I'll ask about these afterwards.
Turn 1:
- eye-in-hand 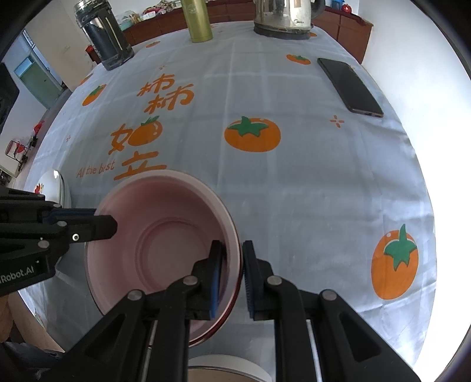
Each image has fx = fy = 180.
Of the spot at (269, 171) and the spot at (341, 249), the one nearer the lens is the spot at (341, 249).
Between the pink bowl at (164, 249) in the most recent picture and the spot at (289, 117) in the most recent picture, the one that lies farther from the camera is the spot at (289, 117) in the most recent picture.
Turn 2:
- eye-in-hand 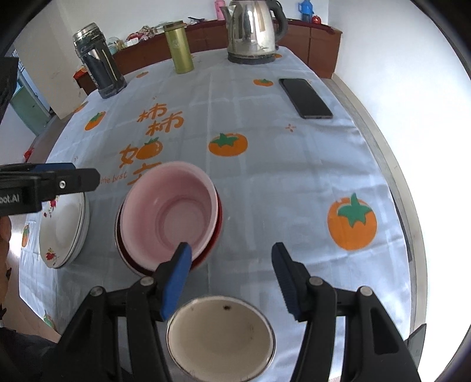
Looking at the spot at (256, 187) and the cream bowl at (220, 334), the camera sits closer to the cream bowl at (220, 334).
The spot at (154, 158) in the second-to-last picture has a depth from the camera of 20.2 cm.
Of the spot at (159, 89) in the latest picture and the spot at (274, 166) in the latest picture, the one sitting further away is the spot at (159, 89) in the latest picture.
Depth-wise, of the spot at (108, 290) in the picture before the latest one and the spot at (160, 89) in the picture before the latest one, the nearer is the spot at (108, 290) in the picture before the latest one.
